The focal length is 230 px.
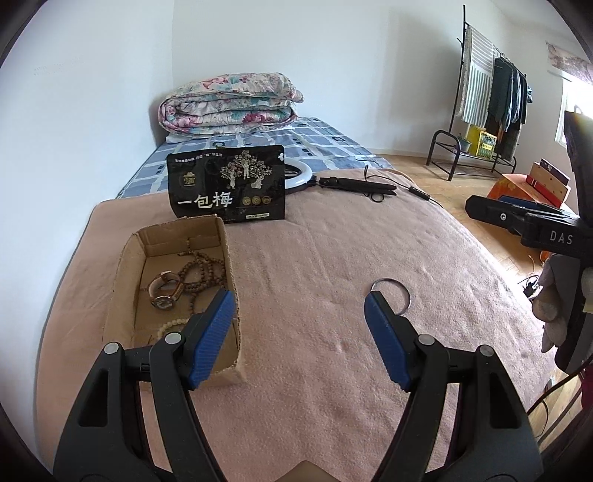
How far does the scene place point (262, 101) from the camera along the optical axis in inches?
39.56

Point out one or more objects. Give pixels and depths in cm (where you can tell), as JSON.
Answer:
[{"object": "pink blanket", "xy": [315, 241], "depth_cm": 42.5}, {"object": "thin ring", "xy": [398, 287]}, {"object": "cardboard box", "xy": [128, 256], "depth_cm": 29.4}, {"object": "black pouch", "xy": [227, 185], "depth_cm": 42.6}]

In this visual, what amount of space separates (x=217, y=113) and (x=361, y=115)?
1221 mm

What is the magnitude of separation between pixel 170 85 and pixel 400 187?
1478 millimetres

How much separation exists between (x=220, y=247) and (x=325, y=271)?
0.187m

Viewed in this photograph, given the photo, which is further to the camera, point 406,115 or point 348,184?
point 406,115

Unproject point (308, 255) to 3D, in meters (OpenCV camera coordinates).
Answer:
(0.020, 0.038, 0.394)

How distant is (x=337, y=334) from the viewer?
277 mm

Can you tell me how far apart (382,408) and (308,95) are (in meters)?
1.775

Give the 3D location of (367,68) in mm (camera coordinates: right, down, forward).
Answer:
(550, -1308, 1397)

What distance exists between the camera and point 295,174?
679 mm

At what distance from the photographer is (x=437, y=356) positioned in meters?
0.061

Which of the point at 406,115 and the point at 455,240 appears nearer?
the point at 455,240

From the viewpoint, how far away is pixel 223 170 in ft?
1.354

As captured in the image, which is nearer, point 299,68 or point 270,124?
point 270,124

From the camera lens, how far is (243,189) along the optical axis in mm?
434

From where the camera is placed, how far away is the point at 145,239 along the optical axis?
34.2 centimetres

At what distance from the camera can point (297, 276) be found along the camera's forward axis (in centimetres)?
35.6
